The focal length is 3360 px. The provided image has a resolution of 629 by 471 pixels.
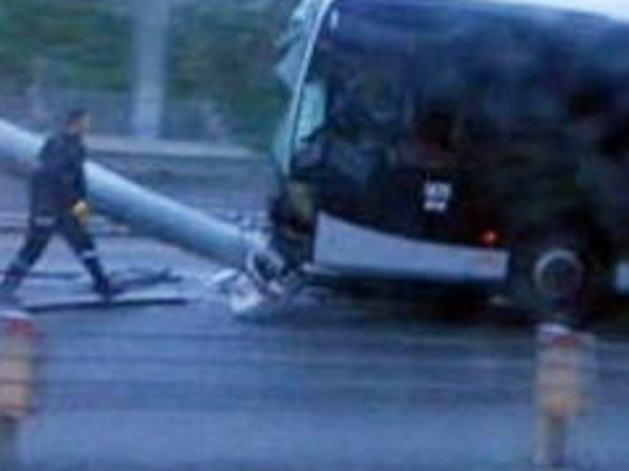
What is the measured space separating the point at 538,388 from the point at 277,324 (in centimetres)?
525

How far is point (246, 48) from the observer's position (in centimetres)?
2108

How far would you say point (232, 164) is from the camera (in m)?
22.1

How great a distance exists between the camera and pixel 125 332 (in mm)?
16005

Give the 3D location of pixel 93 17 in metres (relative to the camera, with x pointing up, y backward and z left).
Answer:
(1.42, -21.79, 1.43)

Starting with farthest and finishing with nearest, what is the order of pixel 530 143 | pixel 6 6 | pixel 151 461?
1. pixel 6 6
2. pixel 530 143
3. pixel 151 461

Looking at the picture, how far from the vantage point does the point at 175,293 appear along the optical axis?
64.4 feet

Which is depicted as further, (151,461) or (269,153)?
(269,153)

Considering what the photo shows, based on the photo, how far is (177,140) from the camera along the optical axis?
2260 centimetres

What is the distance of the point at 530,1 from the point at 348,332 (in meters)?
2.36

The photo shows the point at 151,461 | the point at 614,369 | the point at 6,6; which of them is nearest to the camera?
the point at 151,461

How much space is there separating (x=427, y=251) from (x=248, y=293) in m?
1.27

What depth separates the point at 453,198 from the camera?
20.1m

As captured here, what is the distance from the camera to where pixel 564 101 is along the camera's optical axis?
760 inches

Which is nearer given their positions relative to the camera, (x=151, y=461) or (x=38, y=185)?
(x=151, y=461)

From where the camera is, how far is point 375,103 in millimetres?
20024

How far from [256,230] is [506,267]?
6.10 feet

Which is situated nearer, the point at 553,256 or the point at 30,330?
the point at 30,330

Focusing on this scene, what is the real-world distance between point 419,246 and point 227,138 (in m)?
2.35

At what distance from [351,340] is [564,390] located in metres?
4.68

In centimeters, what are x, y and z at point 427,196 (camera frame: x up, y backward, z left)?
(24, -2014, -68)

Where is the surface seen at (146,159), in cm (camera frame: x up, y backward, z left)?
(54, -2362, 118)

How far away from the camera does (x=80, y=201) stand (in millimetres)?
19496
